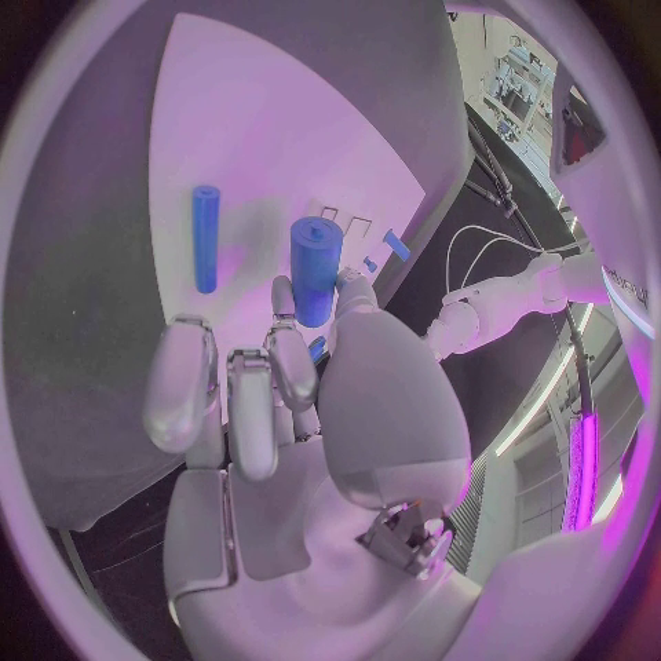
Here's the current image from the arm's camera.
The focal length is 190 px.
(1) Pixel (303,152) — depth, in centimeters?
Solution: 10.1cm
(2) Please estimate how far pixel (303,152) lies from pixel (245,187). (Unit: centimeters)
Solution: 4.3cm
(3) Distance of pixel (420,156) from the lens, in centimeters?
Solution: 19.3cm
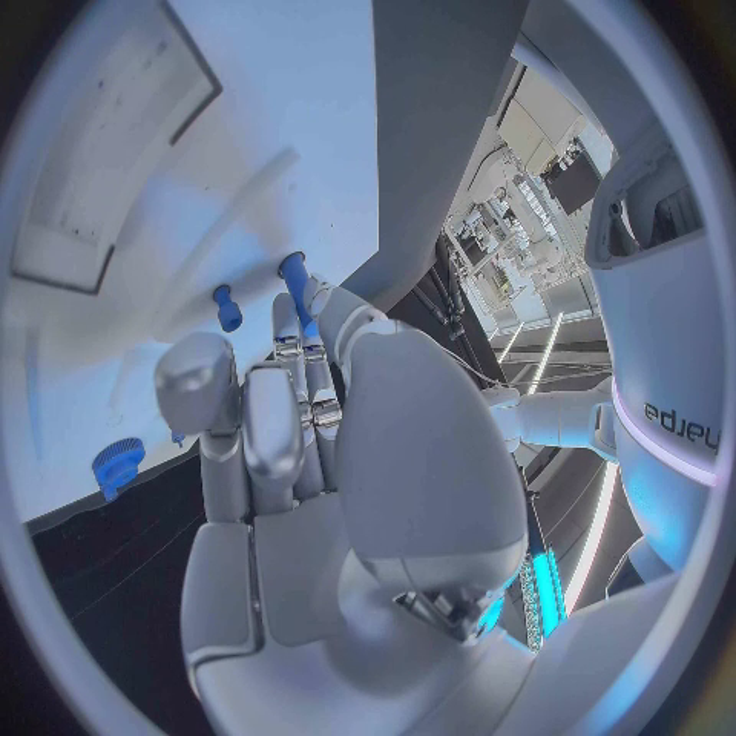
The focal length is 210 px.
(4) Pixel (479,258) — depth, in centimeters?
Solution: 296.8cm
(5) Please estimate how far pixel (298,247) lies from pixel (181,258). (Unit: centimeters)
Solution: 7.9cm
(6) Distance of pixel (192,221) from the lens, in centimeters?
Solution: 6.3cm
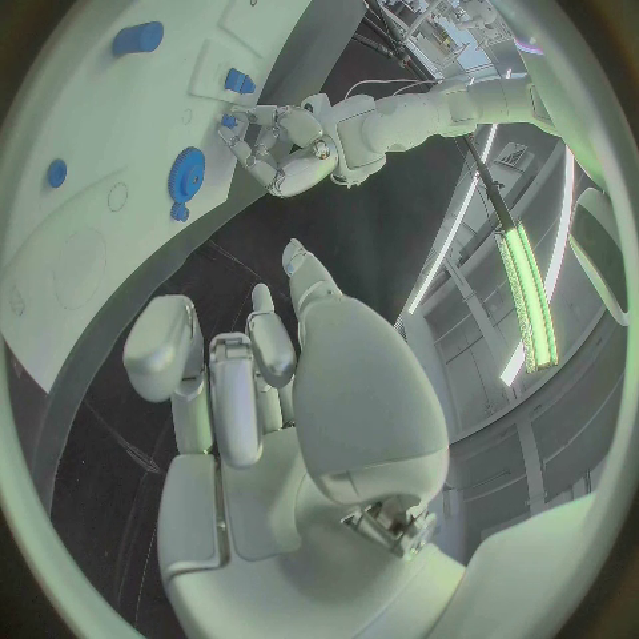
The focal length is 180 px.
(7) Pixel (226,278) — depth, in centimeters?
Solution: 88.5cm
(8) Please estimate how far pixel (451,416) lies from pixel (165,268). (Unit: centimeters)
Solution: 277.8cm
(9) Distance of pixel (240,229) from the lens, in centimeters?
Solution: 83.3cm
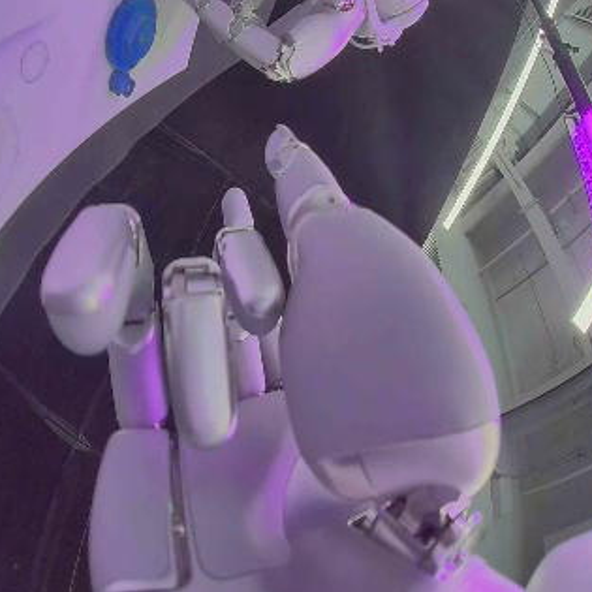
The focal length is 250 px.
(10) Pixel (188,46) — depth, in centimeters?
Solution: 27.9cm
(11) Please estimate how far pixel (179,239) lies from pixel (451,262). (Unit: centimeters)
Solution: 219.8cm
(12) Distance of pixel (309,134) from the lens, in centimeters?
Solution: 86.4cm
